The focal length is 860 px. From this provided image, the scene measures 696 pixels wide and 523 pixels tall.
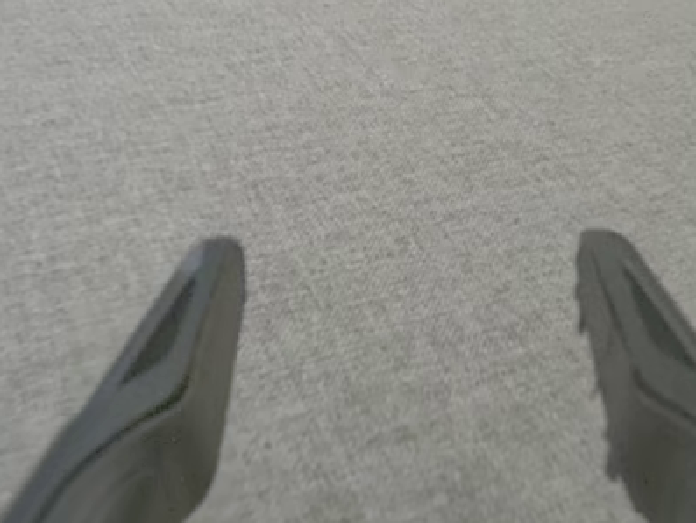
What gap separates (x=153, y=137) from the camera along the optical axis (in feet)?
0.57

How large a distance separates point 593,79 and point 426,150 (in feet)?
0.20

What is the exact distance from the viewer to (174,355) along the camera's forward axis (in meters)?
0.09

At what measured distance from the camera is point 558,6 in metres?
0.25

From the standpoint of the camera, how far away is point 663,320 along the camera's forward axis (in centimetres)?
8.5

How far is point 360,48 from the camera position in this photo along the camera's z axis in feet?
0.69

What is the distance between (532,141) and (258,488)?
105 mm

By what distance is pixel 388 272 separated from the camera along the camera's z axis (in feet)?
0.51

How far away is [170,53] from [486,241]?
89 mm

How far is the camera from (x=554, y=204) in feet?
0.57

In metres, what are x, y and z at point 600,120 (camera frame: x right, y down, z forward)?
(0.061, -0.034, 0.200)

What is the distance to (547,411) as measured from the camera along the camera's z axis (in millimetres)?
137

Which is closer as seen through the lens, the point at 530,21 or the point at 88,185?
the point at 88,185

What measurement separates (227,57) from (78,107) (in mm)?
39

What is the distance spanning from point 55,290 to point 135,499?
2.87 inches

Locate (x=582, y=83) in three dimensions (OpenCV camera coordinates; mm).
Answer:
(60, -46, 213)

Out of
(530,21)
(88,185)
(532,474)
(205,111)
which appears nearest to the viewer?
(532,474)

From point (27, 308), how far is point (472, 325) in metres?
0.07

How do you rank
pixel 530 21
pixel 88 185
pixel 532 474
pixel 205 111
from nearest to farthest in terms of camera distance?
pixel 532 474 < pixel 88 185 < pixel 205 111 < pixel 530 21

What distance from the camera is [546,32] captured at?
0.23 metres

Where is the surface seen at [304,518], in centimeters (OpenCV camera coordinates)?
(-0.6, 3.5, 12.0)

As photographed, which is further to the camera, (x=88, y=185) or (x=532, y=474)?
(x=88, y=185)
